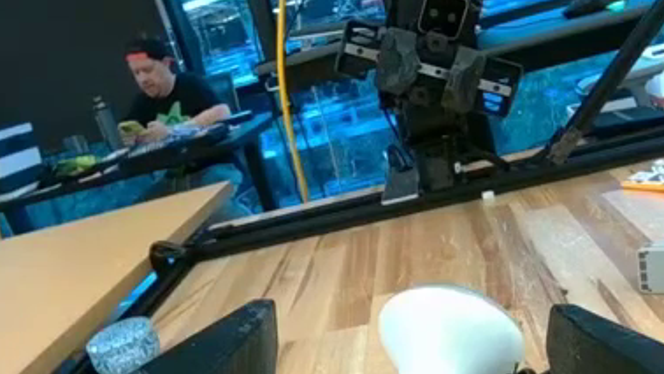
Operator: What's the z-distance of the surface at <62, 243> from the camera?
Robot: 47.2 in
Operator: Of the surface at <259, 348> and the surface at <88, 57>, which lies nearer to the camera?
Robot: The surface at <259, 348>
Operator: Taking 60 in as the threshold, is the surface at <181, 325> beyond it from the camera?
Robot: No
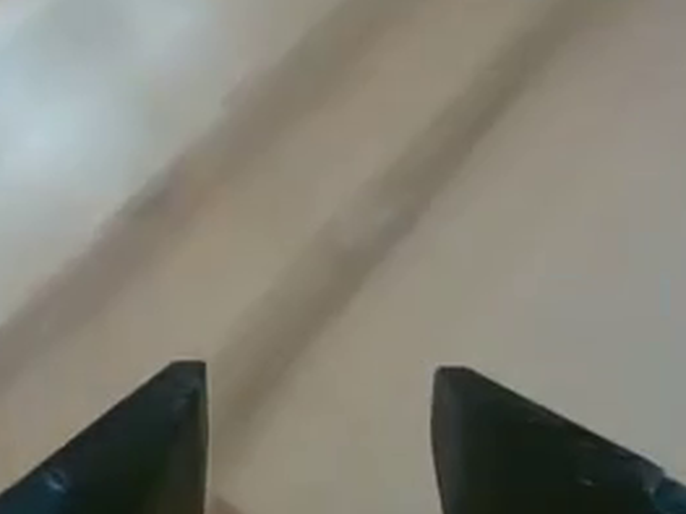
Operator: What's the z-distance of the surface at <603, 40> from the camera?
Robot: 8.0 in
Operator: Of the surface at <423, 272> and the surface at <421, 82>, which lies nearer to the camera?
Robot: The surface at <423, 272>
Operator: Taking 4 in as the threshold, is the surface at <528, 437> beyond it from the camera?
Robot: No
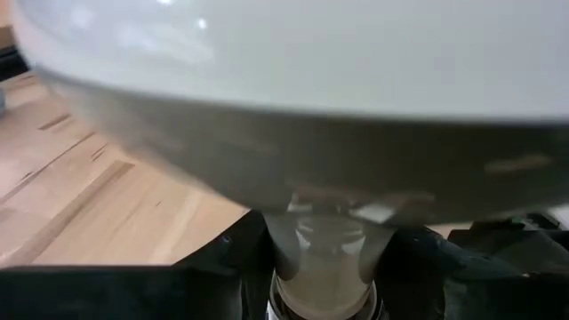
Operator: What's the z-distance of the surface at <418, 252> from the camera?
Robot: 2.6 in
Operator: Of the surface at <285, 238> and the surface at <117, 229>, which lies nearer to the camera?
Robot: The surface at <285, 238>
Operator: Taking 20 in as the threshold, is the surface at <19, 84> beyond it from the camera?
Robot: No
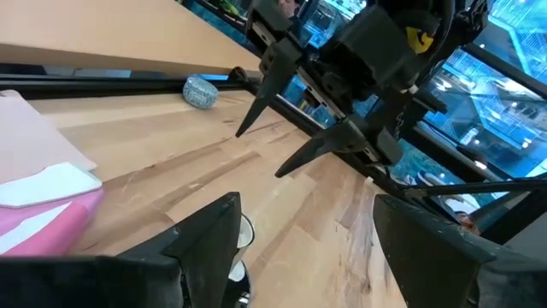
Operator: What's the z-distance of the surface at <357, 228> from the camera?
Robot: 19.0 in
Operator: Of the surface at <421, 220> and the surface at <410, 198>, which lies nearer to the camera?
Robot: The surface at <421, 220>
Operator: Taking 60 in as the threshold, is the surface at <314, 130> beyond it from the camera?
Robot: No
